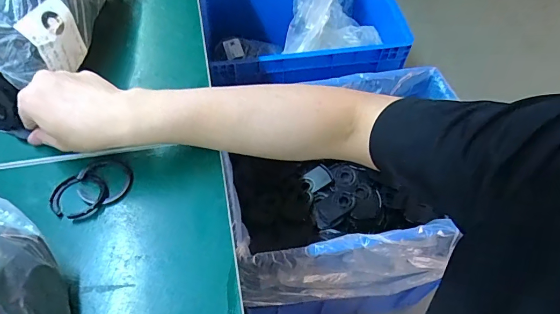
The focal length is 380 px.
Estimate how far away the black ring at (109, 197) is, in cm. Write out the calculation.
Edges: (97, 199), (132, 170)
Physical size ≈ 4.5 cm
Apparent size = sqrt((132 - 97)^2 + (199 - 170)^2) = 45 px
Depth = focal length * physical size / apparent size = 380 * 4.5 / 45 = 38.0 cm
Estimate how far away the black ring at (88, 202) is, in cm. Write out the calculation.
Edges: (53, 213), (105, 182)
Physical size ≈ 5.7 cm
Apparent size = sqrt((105 - 53)^2 + (213 - 182)^2) = 61 px
Depth = focal length * physical size / apparent size = 380 * 5.7 / 61 = 35.5 cm
